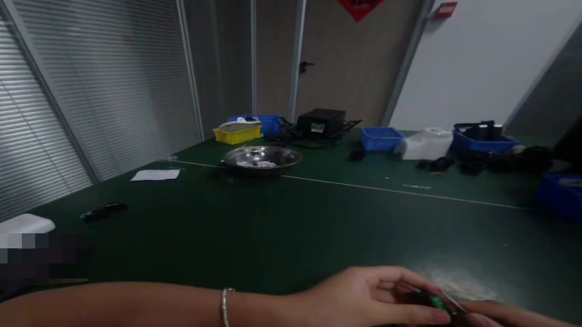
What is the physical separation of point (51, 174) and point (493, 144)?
196.4cm

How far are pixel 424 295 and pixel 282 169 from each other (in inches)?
17.97

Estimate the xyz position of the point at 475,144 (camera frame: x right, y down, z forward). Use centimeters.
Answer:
(47.5, -5.5, 82.7)

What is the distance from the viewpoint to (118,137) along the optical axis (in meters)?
1.642

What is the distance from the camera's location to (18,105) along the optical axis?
1.104 meters

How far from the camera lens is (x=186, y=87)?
2.210 meters

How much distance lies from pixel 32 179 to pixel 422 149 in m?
1.825

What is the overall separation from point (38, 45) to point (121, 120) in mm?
624

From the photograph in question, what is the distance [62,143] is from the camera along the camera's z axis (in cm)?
131.4

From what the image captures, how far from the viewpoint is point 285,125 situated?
1037 mm

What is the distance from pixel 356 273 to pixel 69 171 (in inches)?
71.56

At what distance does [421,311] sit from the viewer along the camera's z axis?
20.6cm

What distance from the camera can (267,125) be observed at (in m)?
1.052

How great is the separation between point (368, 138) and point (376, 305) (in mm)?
730

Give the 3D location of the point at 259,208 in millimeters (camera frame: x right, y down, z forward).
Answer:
(-66, 127, 540)

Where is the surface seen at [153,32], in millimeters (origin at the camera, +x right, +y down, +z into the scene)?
(-893, -1103, 1796)

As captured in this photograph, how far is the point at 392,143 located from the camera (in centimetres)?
85.3

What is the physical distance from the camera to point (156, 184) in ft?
1.833
